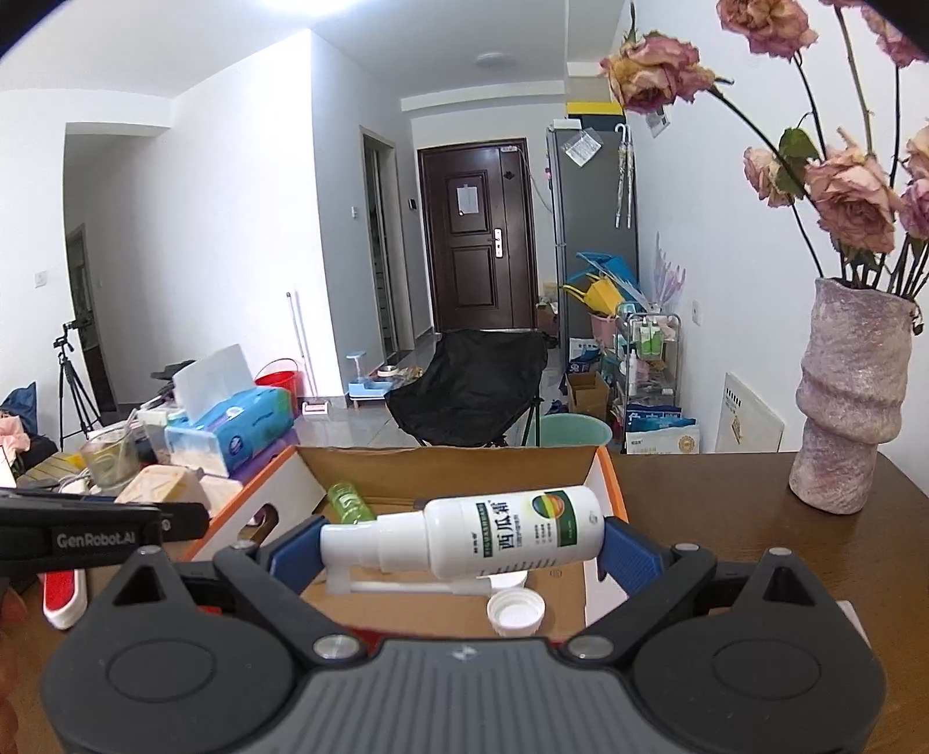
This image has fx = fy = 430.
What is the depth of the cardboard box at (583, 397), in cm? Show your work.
Physical span ≈ 20.6 cm
Edge pixels: (568, 397), (608, 397)
Span in pixels = 608 - 568 = 40 px
Distance = focal length · physical span / span in pixels = 430 · 20.6 / 40 = 221.4 cm
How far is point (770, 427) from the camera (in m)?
0.932
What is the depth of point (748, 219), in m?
0.969
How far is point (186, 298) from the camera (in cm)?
276.9
